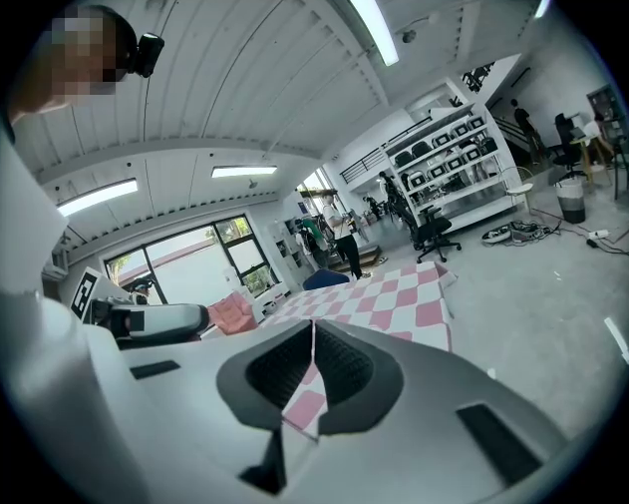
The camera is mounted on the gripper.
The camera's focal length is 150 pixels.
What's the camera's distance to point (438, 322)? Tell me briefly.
Estimated at 0.26 meters.
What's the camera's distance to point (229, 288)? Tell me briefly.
Estimated at 3.37 meters.
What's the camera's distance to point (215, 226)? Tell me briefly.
Estimated at 3.44 meters.
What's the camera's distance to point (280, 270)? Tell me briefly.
Estimated at 4.05 meters.
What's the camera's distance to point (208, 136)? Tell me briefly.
Estimated at 1.45 meters.
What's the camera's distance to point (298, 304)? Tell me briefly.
Estimated at 0.80 meters.
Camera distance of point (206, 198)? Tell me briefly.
About 2.79 meters from the camera.
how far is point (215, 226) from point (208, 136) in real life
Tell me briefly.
Just about 2.45 meters.
